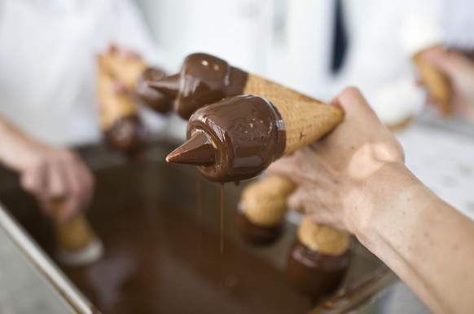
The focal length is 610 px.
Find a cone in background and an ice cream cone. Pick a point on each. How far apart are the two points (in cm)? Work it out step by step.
Cone in background: at (216, 84), depth ≈ 64.3 cm
Ice cream cone: at (252, 134), depth ≈ 54.8 cm
Difference across the image ≈ 6.6 cm
Depth difference = 64.3 − 54.8 = 9.5 cm
Straight-line distance = √(difference across the image² + depth difference²) = √(6.6² + 9.5²) = 11.6 cm
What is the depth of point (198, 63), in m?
0.649
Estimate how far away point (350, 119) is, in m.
0.648
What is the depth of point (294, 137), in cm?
59.3
